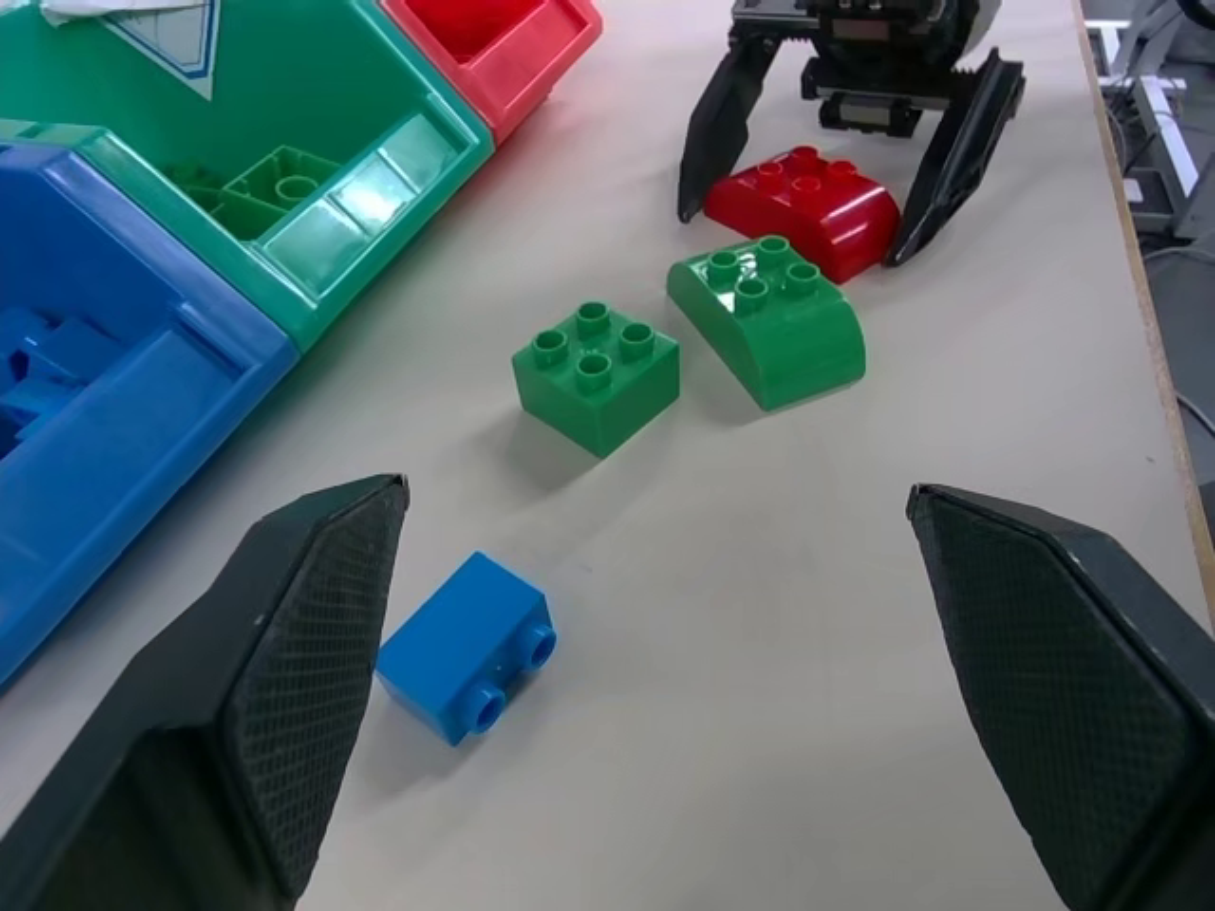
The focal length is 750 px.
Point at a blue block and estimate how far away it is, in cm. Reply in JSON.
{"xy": [466, 650], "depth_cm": 14.2}
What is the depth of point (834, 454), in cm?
18.4
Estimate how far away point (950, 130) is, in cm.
23.1
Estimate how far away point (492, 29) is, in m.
0.324
